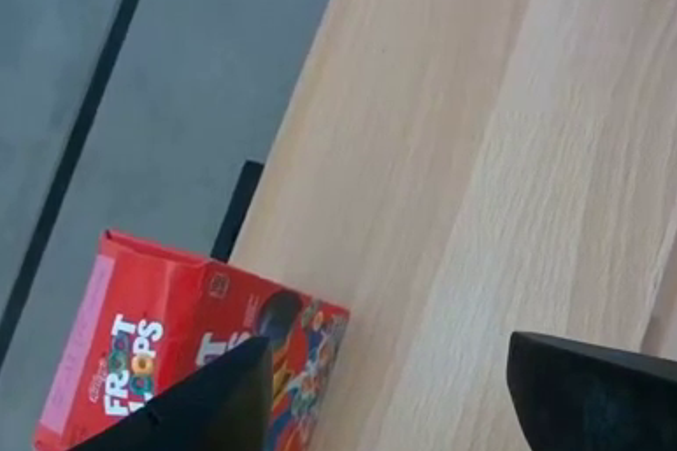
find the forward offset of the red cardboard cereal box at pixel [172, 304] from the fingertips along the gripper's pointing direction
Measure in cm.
5
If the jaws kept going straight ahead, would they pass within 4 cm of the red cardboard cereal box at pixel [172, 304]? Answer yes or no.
no
